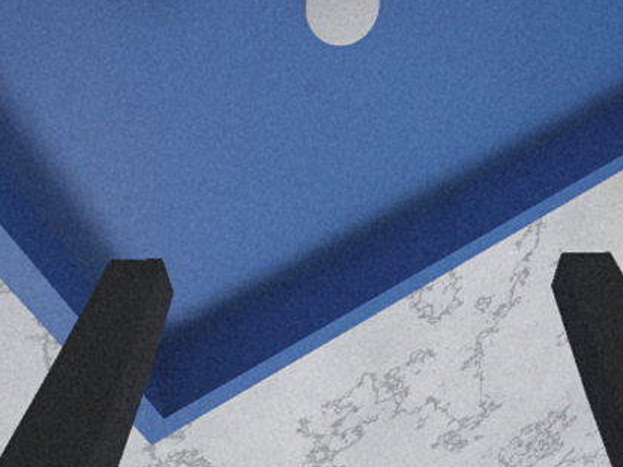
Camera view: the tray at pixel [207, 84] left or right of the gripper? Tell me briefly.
The tray? left.
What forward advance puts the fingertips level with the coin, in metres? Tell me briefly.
0.085 meters from the fingertips.
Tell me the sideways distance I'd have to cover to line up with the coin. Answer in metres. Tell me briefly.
0.005 meters left, more or less.
